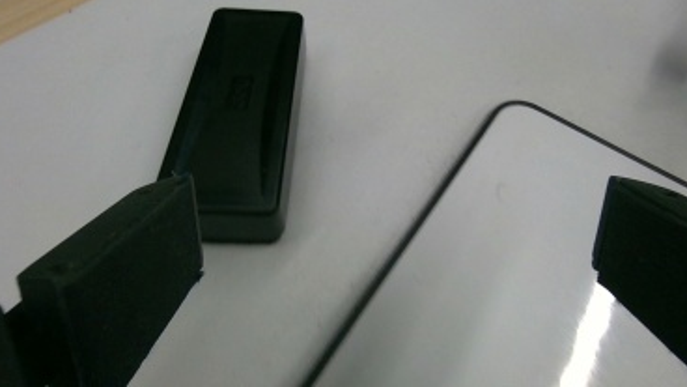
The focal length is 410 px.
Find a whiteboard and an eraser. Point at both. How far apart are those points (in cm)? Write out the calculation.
Whiteboard: pixel (542, 247), depth ≈ 18.0 cm
Eraser: pixel (236, 114), depth ≈ 17.6 cm
Difference across the image ≈ 14.7 cm
Depth difference = 18.0 - 17.6 = 0.4 cm
Total distance = √(difference across the image² + depth difference²) = √(14.7² + 0.4²) = 14.7 cm
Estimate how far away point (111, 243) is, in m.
0.061
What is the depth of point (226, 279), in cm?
16.6
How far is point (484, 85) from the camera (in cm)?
24.1
